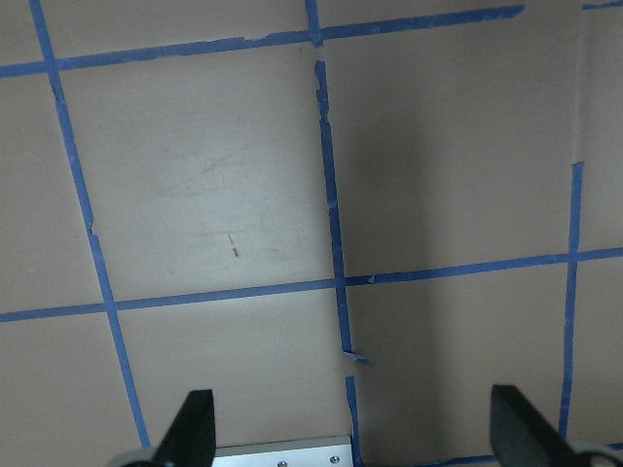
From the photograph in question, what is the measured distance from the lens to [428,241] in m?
0.457

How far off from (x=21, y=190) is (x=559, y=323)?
0.565m

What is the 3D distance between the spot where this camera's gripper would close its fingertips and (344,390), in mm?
364

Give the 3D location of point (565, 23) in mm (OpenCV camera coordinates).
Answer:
(224, -189, 401)

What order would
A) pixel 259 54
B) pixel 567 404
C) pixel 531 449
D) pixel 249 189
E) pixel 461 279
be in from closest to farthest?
1. pixel 531 449
2. pixel 259 54
3. pixel 249 189
4. pixel 461 279
5. pixel 567 404

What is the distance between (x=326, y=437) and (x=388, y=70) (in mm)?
404

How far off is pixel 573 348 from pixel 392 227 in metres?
0.249

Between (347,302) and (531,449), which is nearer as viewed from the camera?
(531,449)

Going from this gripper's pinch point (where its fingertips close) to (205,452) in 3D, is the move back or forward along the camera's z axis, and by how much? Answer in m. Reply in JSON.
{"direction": "back", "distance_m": 0.026}

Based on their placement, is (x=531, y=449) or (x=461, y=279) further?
(x=461, y=279)

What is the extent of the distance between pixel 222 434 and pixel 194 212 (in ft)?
0.863

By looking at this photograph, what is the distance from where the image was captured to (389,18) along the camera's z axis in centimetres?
39.8

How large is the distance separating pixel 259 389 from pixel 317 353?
79mm

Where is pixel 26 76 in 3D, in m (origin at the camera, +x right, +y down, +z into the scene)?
(-0.259, -0.144, 0.406)

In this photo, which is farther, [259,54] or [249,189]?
[249,189]

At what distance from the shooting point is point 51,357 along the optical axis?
48.7cm

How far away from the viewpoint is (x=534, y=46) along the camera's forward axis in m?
0.406

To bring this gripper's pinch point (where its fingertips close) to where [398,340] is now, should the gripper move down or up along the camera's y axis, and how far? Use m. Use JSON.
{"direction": "down", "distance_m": 0.056}

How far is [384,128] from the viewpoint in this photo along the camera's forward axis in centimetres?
42.4

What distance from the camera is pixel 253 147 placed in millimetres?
427

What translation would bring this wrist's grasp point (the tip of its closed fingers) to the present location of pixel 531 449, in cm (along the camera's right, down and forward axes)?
(4.4, -0.1, -4.3)

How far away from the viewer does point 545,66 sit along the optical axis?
0.411 m

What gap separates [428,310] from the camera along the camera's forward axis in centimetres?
47.9

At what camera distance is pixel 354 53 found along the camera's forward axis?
405mm

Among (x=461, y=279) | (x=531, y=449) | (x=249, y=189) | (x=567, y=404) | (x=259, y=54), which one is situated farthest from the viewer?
(x=567, y=404)

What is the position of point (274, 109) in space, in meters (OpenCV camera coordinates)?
(-0.036, -0.117, 0.418)

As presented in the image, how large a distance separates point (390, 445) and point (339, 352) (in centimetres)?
13.7
